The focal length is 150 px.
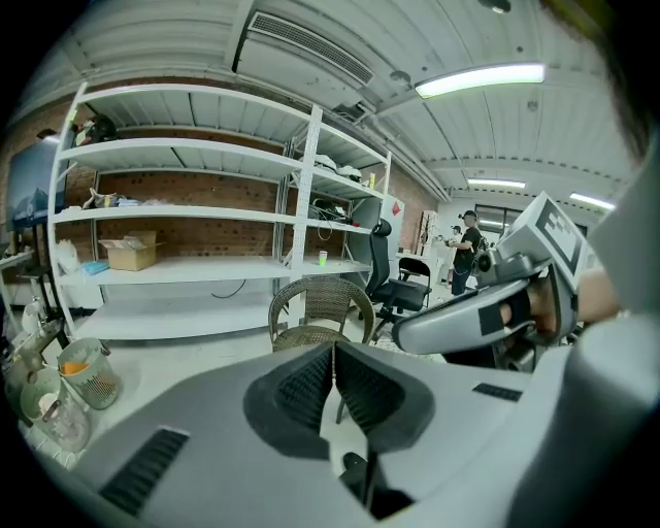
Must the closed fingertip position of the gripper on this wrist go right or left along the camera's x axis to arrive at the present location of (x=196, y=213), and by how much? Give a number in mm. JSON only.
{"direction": "left", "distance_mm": 815}

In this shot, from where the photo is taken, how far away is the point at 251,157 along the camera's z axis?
0.913 meters

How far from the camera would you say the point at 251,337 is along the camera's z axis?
1.199m

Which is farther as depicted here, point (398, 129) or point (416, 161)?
point (416, 161)

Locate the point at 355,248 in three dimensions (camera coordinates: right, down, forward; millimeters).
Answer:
(348, -262, 2149)

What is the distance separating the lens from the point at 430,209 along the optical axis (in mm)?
3931

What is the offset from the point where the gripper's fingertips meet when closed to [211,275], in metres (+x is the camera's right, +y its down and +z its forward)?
(-0.818, 0.009, 0.804)

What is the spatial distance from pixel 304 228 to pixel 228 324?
97.8 centimetres

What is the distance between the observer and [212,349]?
3.161 ft

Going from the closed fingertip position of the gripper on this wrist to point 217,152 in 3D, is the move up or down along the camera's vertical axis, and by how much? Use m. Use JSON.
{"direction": "up", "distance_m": 0.842}

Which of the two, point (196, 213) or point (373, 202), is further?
point (373, 202)

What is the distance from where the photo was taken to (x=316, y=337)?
823 mm

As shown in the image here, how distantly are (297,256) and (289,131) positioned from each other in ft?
3.955

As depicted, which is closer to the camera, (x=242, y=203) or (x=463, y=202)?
(x=242, y=203)

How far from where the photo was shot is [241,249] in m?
1.539

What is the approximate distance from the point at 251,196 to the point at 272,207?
0.265 m

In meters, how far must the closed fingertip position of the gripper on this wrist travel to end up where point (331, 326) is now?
1.575

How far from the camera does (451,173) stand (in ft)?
9.516

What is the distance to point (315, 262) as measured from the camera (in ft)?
5.350

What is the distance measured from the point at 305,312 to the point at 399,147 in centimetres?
278.2

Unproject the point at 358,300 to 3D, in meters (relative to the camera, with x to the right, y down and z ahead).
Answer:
(0.159, 0.193, 0.864)

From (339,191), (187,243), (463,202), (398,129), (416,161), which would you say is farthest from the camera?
(463,202)

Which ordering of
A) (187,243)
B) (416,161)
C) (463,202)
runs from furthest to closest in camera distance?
(463,202) → (416,161) → (187,243)

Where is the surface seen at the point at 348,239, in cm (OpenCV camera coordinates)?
(25.8, -39.5, 224.4)

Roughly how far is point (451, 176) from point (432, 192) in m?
0.665

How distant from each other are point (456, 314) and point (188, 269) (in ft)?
4.570

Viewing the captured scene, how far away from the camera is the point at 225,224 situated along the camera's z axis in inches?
54.21
